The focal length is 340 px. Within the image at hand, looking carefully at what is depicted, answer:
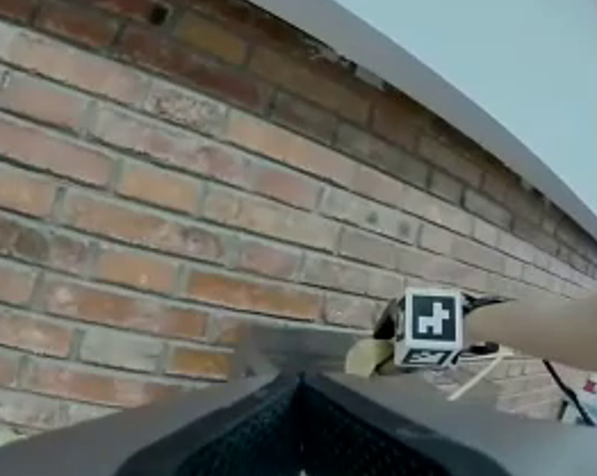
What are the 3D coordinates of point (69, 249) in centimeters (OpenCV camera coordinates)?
(-29.5, 1.9, 39.8)

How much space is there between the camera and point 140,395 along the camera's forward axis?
18.04 inches

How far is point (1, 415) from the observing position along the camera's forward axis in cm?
36.5

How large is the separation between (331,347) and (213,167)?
1.223ft

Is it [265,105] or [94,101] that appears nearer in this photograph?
[94,101]

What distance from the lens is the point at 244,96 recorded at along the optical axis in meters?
0.484

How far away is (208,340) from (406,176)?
467 mm

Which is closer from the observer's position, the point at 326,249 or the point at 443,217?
the point at 326,249

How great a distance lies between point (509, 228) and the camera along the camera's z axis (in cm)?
85.4

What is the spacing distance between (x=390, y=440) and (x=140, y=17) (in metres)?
0.536

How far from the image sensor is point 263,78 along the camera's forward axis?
49.4 cm

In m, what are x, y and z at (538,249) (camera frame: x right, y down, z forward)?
(0.752, 0.047, 0.959)

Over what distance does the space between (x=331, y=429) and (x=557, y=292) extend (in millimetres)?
1348

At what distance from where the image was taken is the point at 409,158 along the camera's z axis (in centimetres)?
64.9

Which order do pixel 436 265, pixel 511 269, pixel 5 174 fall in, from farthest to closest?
1. pixel 511 269
2. pixel 436 265
3. pixel 5 174

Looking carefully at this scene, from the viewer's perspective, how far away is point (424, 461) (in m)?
0.065

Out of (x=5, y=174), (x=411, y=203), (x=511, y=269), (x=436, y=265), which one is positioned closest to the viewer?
(x=5, y=174)

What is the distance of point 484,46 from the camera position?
52.8 cm

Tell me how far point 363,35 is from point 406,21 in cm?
7.3

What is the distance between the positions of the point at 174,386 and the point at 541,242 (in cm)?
108.1

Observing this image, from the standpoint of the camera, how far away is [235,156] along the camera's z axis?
49.0cm

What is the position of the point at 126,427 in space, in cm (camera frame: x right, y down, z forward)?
(-4.3, 4.8, 7.6)

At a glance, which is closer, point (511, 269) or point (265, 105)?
point (265, 105)
